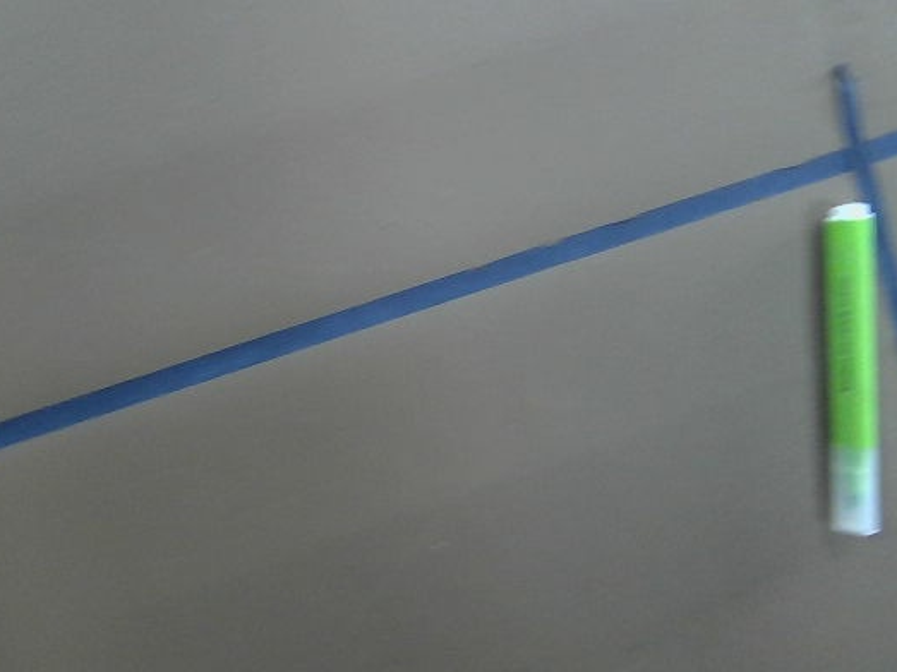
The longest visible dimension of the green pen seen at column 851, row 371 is 5.5 inches.
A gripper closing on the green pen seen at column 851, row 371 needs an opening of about 0.9 inches.
